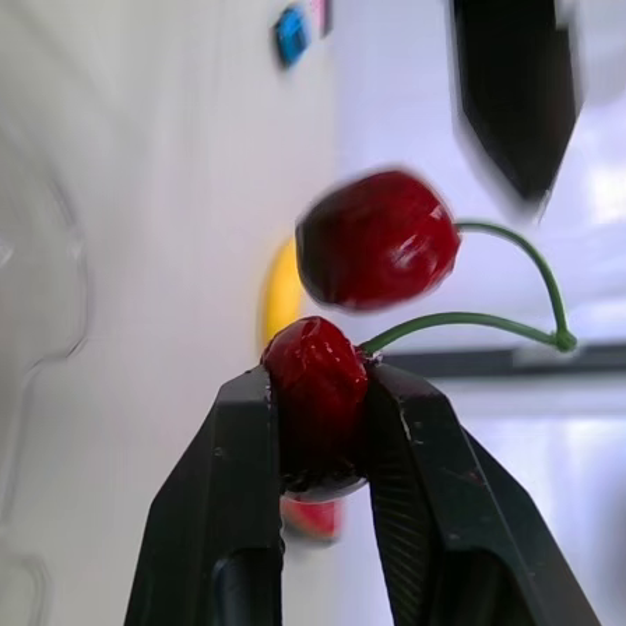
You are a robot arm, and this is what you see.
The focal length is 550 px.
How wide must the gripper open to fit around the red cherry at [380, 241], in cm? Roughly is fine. Around 3 cm, I'd say.
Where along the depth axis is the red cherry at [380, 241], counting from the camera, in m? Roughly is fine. Somewhere near 0.10 m.
